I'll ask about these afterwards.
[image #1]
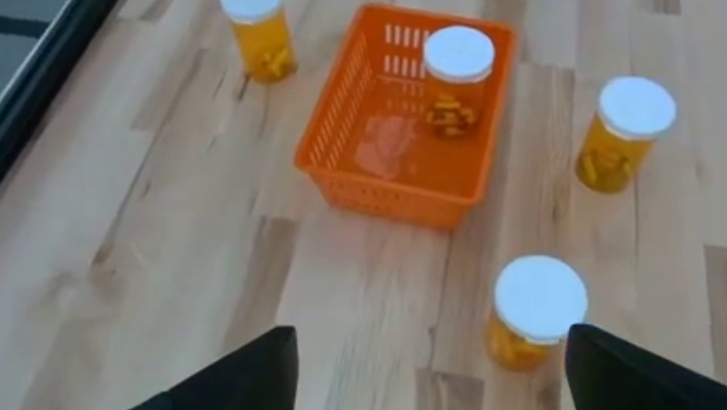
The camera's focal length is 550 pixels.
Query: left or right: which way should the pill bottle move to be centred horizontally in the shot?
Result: Left
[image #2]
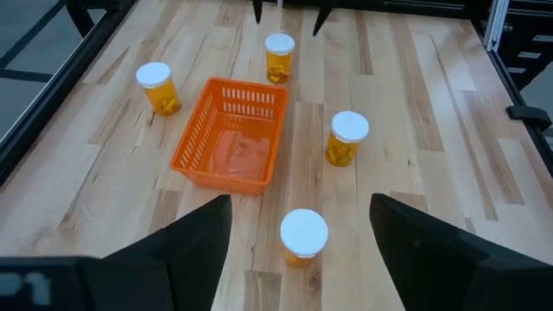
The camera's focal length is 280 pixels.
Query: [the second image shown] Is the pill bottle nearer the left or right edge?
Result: Left
